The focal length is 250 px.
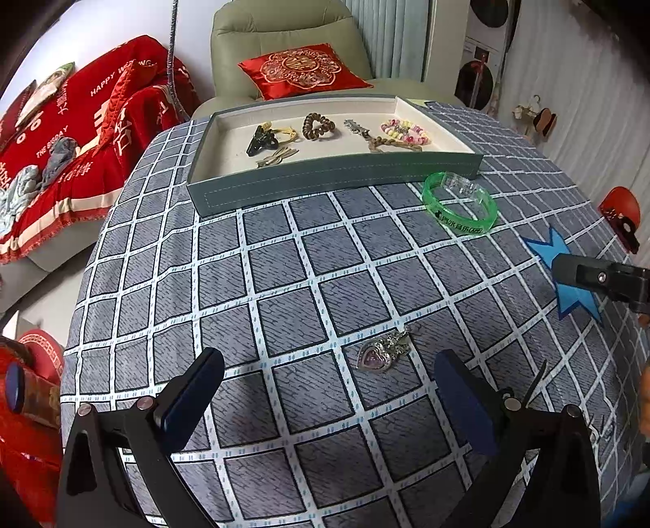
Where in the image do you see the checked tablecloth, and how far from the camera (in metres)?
[284, 264], 0.164 metres

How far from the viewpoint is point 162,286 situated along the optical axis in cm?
15.4

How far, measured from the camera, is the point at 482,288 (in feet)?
0.50

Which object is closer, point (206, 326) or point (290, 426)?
point (290, 426)

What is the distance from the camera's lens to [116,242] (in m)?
0.18

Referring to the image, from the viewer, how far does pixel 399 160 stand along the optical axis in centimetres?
19.4

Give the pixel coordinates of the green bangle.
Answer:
(460, 202)

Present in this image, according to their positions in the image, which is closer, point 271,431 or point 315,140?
point 271,431

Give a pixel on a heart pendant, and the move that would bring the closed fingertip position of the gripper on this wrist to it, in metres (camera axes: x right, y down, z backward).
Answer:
(381,353), offset (0.028, 0.005, 0.005)

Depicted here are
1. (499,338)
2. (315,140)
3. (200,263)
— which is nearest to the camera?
(499,338)

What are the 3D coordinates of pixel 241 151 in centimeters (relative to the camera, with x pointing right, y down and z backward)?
(-10.0, -14.6, -25.2)

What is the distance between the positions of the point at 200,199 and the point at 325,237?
0.11 metres

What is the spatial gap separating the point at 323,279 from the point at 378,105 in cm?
33.6

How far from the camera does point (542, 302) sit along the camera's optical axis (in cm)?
14.6

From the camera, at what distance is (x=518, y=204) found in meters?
0.22

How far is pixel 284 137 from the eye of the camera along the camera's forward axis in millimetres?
269

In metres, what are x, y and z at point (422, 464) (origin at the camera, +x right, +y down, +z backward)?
(0.047, 0.094, -0.094)

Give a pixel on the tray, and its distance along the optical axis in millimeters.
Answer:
[334, 179], 198 millimeters

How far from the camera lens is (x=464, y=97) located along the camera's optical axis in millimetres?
1206

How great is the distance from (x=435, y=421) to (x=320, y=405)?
0.06 meters

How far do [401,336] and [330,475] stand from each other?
8.2 centimetres
